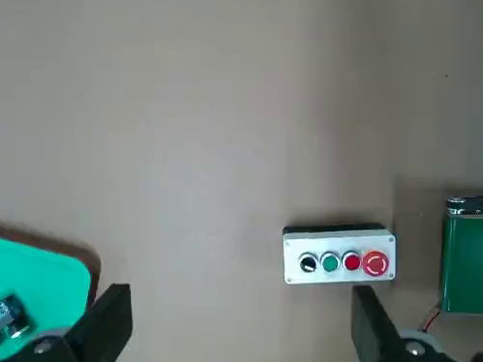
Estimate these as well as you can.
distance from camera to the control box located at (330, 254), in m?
0.565m.
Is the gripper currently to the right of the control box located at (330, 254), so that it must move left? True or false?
False.
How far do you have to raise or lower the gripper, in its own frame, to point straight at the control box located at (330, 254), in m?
0.127m down.
